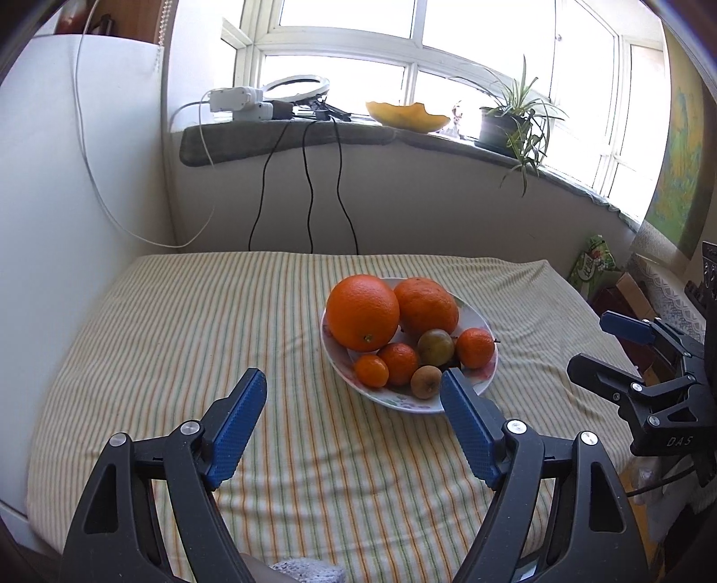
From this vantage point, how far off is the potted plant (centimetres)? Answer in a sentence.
That's 41.5 centimetres.
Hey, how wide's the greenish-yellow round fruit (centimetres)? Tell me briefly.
3.4 centimetres or so.
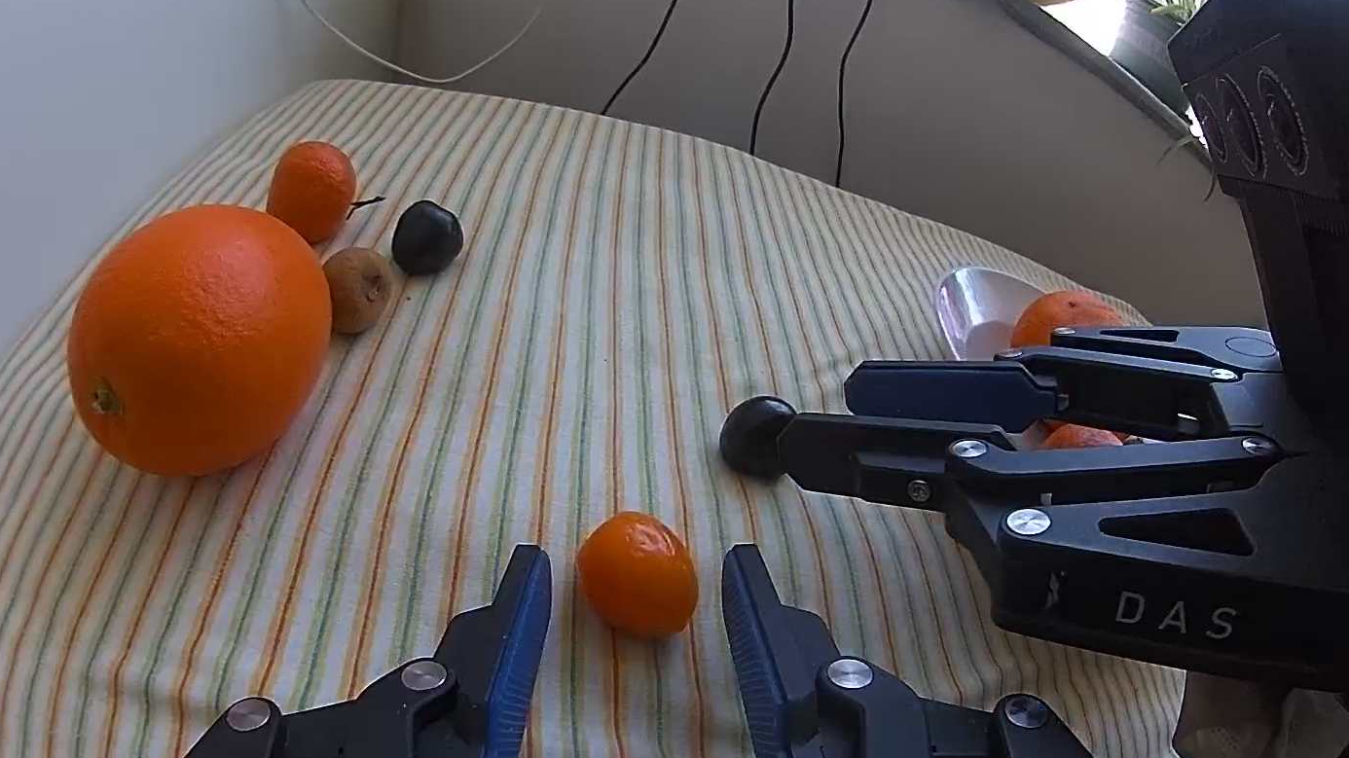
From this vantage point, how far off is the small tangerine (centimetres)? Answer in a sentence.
That's 12.2 centimetres.
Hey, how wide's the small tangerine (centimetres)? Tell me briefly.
3.0 centimetres or so.
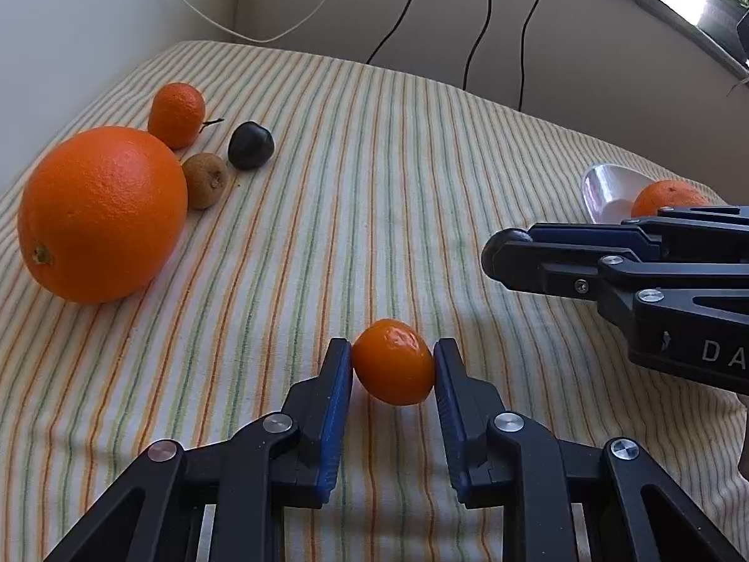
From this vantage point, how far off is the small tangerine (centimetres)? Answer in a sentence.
That's 17.7 centimetres.
